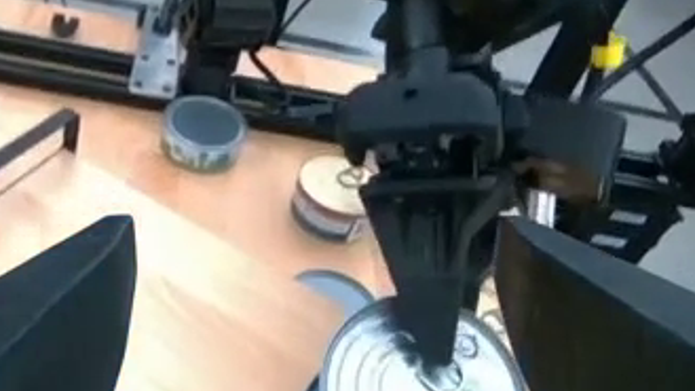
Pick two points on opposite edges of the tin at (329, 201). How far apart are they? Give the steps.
True span ~ 8.7 cm
Endpoints: (326, 239), (333, 156)
Span in the image = sqrt((333 - 326)**2 + (239 - 156)**2) = 83 px
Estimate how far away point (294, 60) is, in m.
0.918
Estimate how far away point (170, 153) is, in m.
0.698
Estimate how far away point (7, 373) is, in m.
0.064
